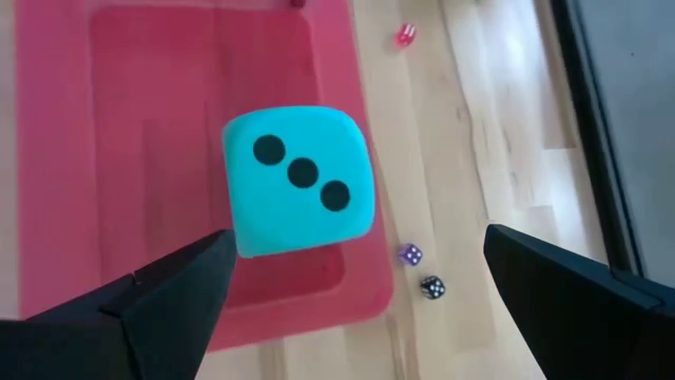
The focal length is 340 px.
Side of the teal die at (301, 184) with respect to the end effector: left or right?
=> Left
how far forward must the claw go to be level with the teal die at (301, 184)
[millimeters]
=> 77mm
